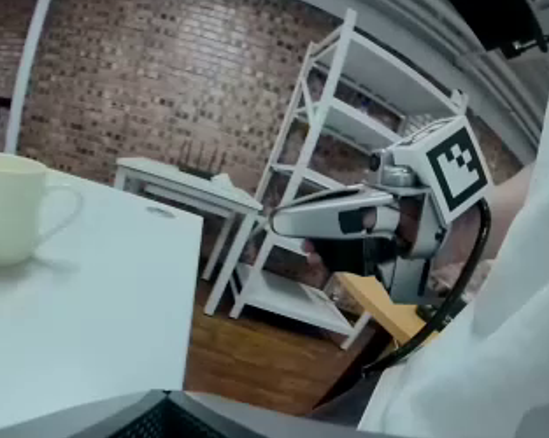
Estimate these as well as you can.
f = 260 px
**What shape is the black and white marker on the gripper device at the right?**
Square

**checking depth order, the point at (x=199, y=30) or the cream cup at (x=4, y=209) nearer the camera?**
cream cup at (x=4, y=209)

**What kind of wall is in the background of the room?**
The wall in the background is made of brick.

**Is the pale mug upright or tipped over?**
Upright

